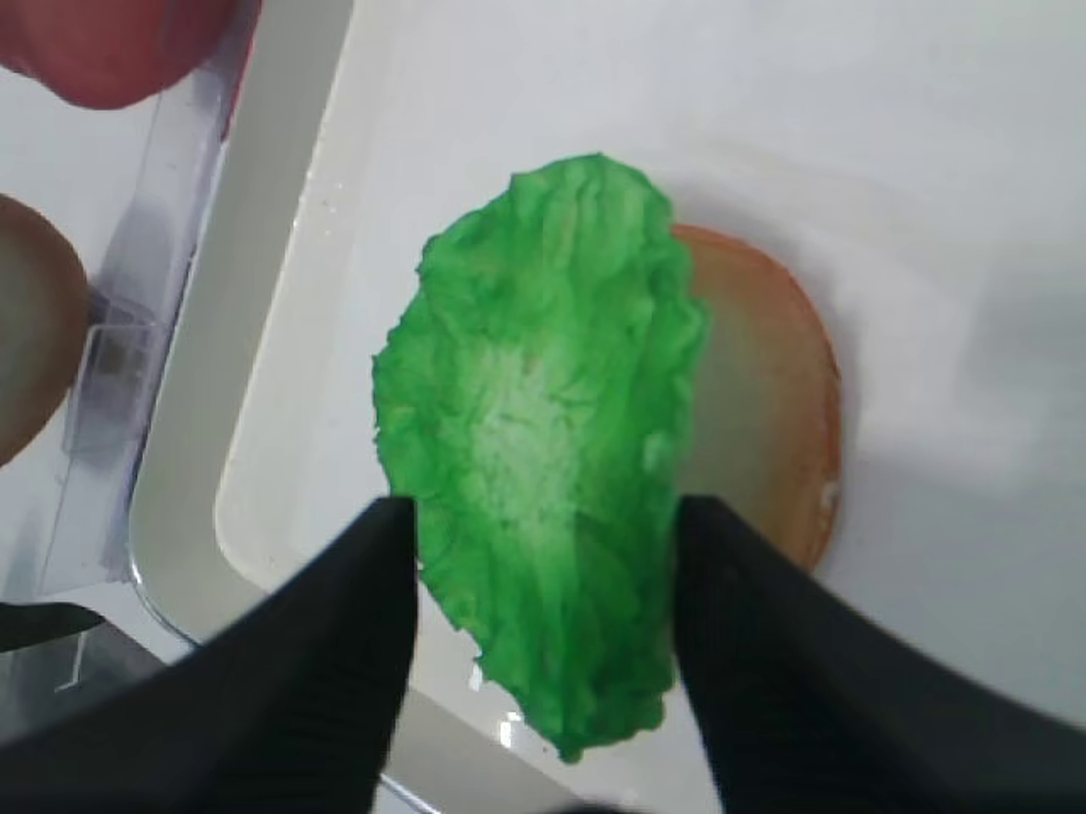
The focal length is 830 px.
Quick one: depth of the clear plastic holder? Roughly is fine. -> 27 centimeters.
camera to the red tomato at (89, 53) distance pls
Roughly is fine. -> 20 centimeters.
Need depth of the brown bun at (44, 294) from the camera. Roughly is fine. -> 25 centimeters.
